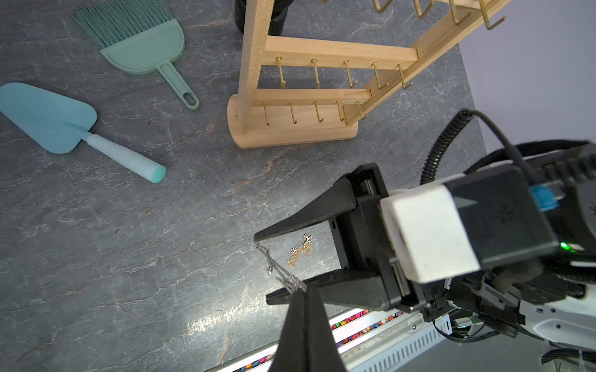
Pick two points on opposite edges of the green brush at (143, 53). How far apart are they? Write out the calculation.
Physical size ≈ 11.4 cm
Edges: (122, 70), (180, 25)
Apparent size = sqrt((180 - 122)^2 + (70 - 25)^2) = 73 px
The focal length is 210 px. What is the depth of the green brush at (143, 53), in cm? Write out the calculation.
Distance from the camera = focal length * physical size / apparent size = 210 * 11.4 / 73 = 32.8 cm
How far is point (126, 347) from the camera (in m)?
0.278
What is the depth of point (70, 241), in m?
0.274
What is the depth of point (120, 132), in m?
0.308
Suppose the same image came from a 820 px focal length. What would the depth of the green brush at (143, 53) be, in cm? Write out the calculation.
Distance from the camera = focal length * physical size / apparent size = 820 * 11.4 / 73 = 128.1 cm
